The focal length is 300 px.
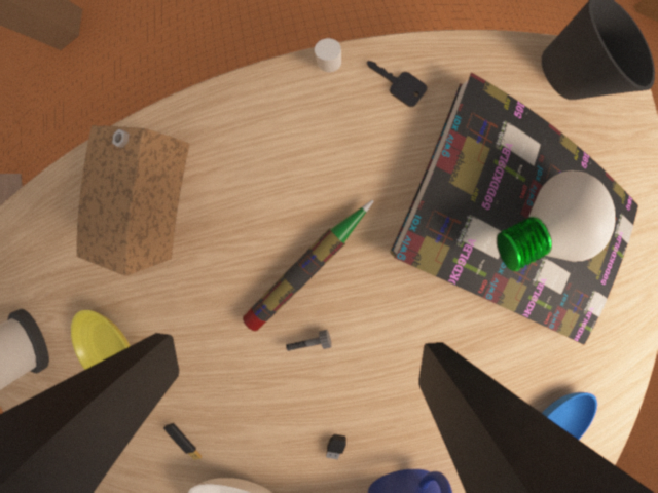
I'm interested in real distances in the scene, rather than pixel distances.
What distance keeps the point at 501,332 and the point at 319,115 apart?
223mm

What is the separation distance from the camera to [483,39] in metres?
0.18

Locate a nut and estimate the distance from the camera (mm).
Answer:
(117, 138), 144 mm

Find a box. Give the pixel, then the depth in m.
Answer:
(130, 198), 0.152 m

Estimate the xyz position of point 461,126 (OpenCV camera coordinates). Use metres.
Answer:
(0.086, -0.078, 0.171)

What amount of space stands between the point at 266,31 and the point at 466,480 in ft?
3.34

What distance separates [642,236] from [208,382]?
1.517 ft

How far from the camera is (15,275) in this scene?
23.8 cm

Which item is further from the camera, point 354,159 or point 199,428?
point 199,428

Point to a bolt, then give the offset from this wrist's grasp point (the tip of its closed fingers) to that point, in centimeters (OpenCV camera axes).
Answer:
(313, 341), offset (-0.1, 3.3, 12.5)

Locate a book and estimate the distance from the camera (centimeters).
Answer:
(499, 195), 17.6 centimeters

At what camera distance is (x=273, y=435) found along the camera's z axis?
241mm

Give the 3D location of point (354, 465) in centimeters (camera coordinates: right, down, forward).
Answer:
(2.5, 22.0, 24.3)

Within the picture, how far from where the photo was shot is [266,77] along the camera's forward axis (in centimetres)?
19.4

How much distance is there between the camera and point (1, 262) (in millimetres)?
238

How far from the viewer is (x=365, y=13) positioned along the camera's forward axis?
28.24 inches

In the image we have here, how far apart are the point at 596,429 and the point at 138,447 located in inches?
23.58

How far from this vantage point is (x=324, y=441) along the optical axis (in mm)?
239

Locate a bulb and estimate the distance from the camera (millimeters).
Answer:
(560, 223), 132 millimeters

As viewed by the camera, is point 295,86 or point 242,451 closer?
point 295,86

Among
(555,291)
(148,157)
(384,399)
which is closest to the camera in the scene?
(148,157)

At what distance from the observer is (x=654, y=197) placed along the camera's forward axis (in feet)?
0.60

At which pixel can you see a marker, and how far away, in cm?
[302,270], 19.8 cm
